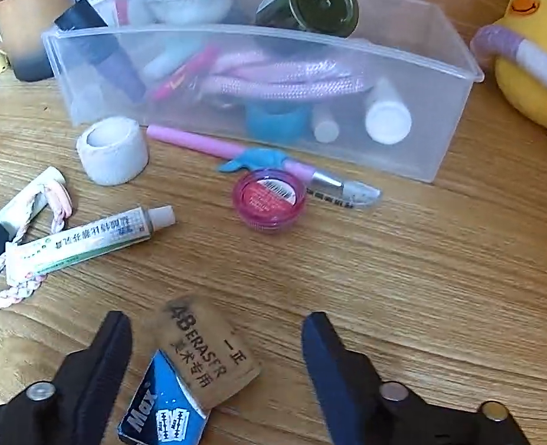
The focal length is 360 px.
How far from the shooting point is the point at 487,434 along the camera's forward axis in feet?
0.197

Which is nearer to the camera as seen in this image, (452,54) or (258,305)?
(258,305)

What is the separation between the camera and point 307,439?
11.0cm

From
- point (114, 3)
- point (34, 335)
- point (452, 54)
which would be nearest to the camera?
point (34, 335)

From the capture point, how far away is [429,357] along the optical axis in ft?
0.430

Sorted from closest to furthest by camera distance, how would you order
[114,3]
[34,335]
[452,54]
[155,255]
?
1. [34,335]
2. [155,255]
3. [452,54]
4. [114,3]

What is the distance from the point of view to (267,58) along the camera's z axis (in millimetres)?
172

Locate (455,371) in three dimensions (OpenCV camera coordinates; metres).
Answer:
(0.076, 0.059, 0.127)

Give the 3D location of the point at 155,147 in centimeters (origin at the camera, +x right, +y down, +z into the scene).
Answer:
(-7.3, -4.8, 21.6)

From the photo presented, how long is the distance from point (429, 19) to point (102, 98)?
26.5cm

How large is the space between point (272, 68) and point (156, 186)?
0.292ft

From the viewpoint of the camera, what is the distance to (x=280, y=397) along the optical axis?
0.120 m

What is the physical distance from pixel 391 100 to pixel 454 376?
130mm

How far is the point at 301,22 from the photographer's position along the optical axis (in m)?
0.161

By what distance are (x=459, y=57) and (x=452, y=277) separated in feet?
0.388

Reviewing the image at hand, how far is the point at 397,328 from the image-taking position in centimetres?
14.0

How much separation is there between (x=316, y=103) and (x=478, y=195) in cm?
11.2

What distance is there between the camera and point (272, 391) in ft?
0.398

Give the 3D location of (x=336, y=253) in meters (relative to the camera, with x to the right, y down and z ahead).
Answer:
(0.029, 0.014, 0.165)

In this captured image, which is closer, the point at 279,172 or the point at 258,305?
the point at 258,305

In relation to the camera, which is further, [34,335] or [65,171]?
[65,171]

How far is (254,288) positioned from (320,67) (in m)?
0.110

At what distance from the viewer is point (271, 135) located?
21.1 centimetres
